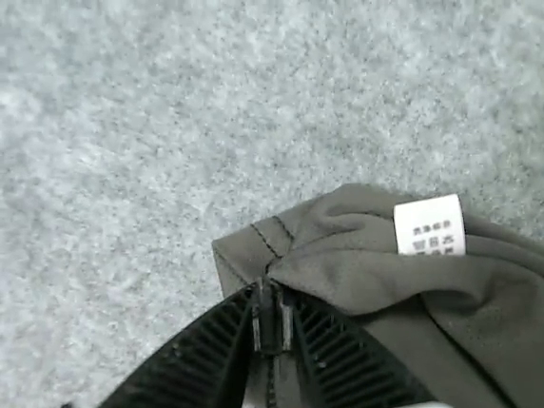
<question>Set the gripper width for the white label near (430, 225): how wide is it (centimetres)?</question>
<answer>2 cm</answer>
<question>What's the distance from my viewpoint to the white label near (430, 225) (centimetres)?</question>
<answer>12 cm</answer>
